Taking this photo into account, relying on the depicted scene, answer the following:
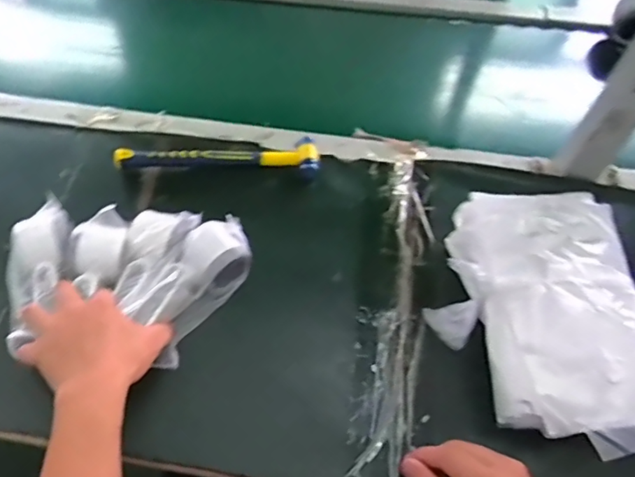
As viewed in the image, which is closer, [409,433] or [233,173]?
[409,433]

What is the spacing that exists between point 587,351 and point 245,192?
37.6 centimetres

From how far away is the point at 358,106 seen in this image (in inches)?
50.04

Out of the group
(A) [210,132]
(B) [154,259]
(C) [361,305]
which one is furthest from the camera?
(A) [210,132]

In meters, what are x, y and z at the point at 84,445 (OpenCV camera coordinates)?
(-0.168, 0.149, 0.353)

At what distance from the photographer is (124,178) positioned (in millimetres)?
630

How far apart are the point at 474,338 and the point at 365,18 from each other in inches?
26.52

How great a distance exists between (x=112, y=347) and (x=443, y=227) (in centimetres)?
38.6

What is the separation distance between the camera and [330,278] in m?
0.600

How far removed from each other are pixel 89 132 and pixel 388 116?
0.749m

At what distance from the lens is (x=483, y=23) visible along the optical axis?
3.010ft

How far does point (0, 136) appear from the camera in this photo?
2.142ft

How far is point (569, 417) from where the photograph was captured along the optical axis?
0.471 m

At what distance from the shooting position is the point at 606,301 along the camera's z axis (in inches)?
20.74

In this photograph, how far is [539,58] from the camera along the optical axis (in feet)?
4.734

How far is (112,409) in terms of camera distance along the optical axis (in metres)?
0.381

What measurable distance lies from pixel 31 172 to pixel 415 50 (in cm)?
70.4

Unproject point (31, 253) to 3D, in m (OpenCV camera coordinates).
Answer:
(-0.290, 0.014, 0.505)

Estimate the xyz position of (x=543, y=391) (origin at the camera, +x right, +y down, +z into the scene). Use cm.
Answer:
(19.1, 13.3, 48.2)

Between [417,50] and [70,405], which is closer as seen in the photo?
[70,405]

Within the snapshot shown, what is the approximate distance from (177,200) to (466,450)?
0.397 m

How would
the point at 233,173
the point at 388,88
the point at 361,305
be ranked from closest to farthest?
the point at 361,305
the point at 233,173
the point at 388,88

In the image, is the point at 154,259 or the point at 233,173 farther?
the point at 233,173
